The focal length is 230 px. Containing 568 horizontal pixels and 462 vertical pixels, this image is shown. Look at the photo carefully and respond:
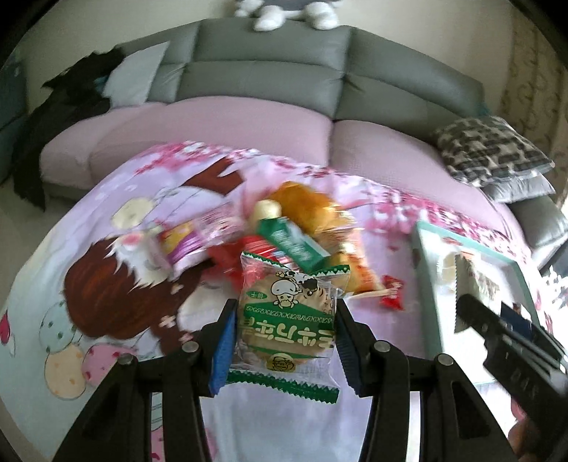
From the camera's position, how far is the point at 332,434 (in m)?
0.120

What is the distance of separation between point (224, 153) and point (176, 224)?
0.204 metres

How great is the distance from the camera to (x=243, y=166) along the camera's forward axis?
36.6 cm

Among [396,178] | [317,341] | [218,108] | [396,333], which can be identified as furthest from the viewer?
[218,108]

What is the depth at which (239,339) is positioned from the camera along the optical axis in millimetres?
97

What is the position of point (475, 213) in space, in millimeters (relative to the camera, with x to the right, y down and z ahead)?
(488, -57, 420)

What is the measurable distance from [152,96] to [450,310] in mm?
1361

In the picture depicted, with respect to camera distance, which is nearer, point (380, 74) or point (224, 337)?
point (224, 337)

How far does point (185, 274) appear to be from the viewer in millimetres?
212

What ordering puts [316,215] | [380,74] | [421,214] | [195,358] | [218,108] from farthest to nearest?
[380,74] → [218,108] → [421,214] → [316,215] → [195,358]

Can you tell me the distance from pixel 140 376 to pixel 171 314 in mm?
134

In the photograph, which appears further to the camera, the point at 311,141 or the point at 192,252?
the point at 311,141

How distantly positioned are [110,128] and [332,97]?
0.911 m

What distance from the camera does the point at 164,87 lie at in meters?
0.863

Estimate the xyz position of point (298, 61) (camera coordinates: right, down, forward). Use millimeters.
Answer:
(64, -770, 802)

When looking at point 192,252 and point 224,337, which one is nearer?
point 224,337

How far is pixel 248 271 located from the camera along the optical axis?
0.389 feet

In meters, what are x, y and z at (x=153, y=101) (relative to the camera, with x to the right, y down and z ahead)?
(-0.665, -0.680, 0.873)

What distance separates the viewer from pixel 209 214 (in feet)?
0.760

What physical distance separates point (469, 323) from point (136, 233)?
1.122 feet

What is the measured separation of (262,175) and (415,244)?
25.1 cm

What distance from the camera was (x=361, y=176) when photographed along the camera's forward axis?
0.420m

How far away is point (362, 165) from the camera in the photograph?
19.07 inches
